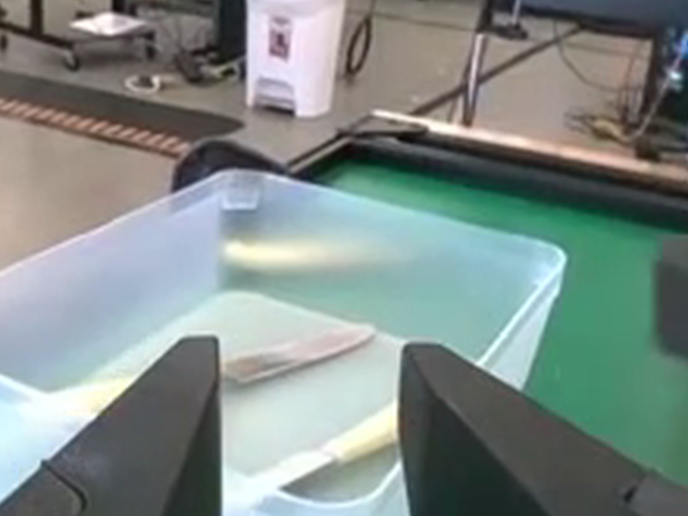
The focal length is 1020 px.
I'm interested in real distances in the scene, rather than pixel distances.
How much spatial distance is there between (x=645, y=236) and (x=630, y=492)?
0.682 m

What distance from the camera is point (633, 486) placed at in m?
0.076

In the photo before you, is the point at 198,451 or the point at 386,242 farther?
the point at 386,242

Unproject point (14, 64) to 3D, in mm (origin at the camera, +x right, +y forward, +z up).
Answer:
(-1510, 4447, 884)

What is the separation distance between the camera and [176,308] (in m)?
0.520

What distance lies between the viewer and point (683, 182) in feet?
2.649

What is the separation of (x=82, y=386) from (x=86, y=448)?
0.381m

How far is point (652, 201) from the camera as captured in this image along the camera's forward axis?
0.765m

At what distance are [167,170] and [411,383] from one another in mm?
3361

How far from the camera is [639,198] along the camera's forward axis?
0.771 meters

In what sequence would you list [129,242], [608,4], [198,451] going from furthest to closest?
[608,4] → [129,242] → [198,451]

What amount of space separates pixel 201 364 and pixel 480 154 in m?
0.761

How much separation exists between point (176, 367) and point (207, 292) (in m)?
0.452

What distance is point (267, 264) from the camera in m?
0.555

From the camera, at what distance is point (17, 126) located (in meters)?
3.646

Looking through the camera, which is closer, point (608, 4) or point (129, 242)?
point (129, 242)

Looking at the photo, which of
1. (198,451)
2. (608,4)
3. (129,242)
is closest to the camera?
(198,451)

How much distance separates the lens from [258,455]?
16.58 inches

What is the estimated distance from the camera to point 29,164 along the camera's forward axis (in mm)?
3273

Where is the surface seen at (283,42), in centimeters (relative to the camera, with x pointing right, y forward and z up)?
(-24.8, 393.3, 84.5)

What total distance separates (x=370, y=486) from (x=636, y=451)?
12.7 centimetres

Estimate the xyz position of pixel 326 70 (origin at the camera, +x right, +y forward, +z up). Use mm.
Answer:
(-79, 3970, 737)
